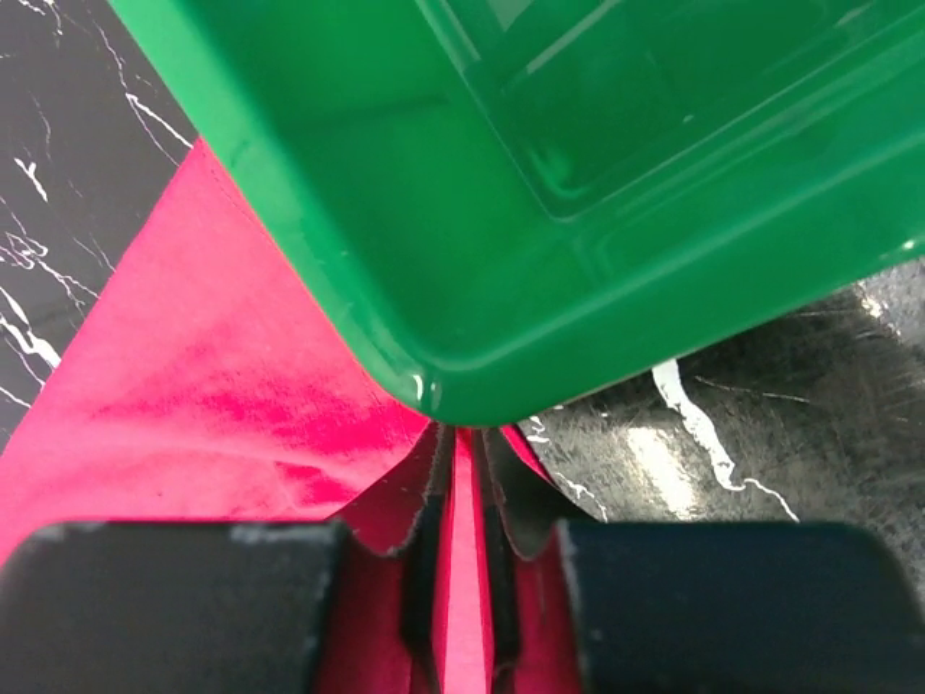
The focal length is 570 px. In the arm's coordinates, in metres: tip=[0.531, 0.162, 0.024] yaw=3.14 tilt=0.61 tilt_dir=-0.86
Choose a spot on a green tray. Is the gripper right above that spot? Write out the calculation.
Green tray: at (531, 201)
Spot straight below the gripper: (476, 410)
Gap right in the image: about 0.016 m
Gap up in the image: about 0.059 m
Image right, in the arm's axes = (cos(yaw), sin(yaw)) = (cos(3.14), sin(3.14)) = (-1.000, 0.002)
Image up, in the arm's axes = (-sin(yaw), cos(yaw)) = (-0.002, -1.000)
Move = gap right * image right + gap up * image up = 0.016 * (-1.000, 0.002) + 0.059 * (-0.002, -1.000) = (-0.016, -0.059) m
New position = tip + move = (0.531, 0.162) + (-0.016, -0.059) = (0.515, 0.103) m
Distance to move = sqrt((-0.016)^2 + (-0.059)^2) = 0.061 m
Lined up (within 0.02 m)? 0.061 >= 0.02, so no
